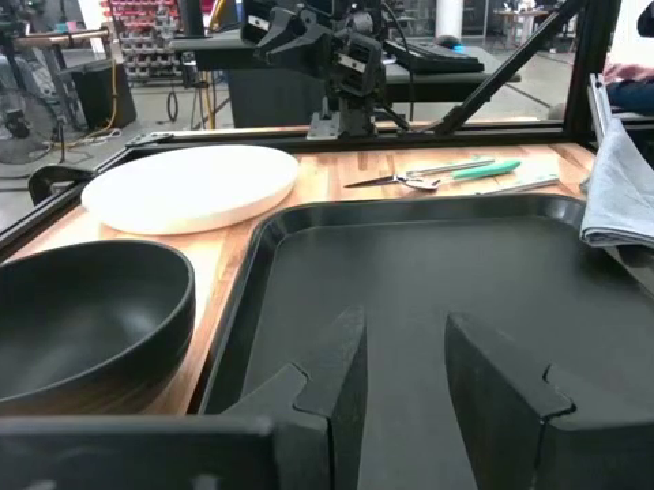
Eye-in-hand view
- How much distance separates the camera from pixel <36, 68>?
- about 2418 millimeters
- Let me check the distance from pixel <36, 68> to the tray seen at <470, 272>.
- about 2810 millimeters
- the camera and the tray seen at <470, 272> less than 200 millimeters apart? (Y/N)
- N
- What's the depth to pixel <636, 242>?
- about 278 millimeters
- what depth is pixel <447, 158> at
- about 494 millimeters
